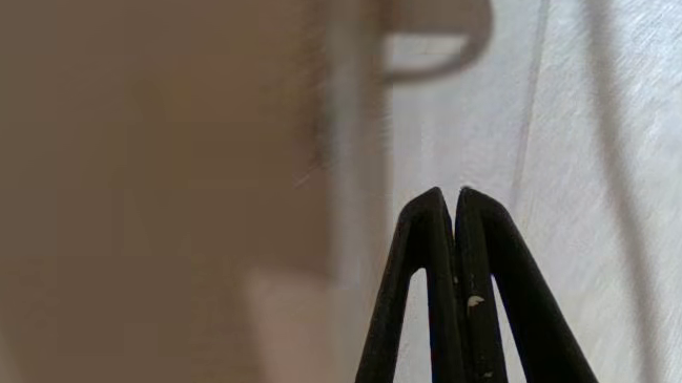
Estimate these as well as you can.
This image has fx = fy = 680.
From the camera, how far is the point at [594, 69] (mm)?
About 287 mm.
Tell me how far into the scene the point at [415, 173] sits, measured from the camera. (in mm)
About 313 mm.
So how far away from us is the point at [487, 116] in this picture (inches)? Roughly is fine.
About 12 in.
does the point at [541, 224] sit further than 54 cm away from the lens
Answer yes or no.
No.
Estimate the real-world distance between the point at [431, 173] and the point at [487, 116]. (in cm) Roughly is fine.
About 4 cm.
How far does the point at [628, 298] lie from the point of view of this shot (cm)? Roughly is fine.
About 33 cm.
